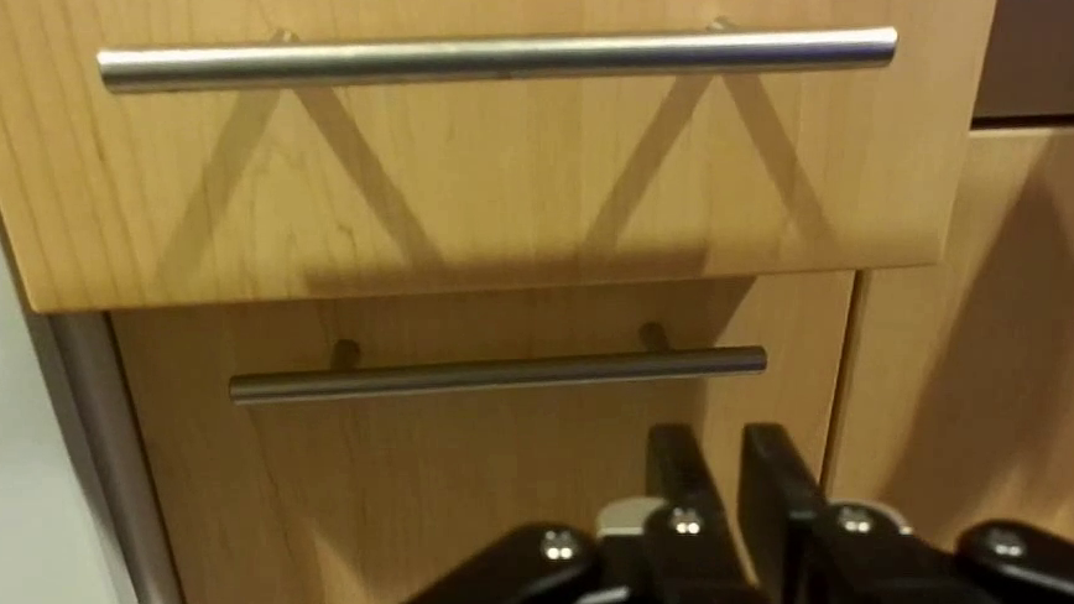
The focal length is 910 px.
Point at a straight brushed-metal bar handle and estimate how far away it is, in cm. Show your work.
Location: (496, 60)
Edges: (98, 67), (896, 42)
Size in the image = √((896 - 98)² + (67 - 42)²) = 798 px
True size ≈ 20.6 cm
Depth = focal length × true size / size in the image = 910 × 20.6 / 798 = 23.5 cm
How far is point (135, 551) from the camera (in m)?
0.371
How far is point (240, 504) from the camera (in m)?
0.399
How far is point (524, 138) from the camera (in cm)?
27.6
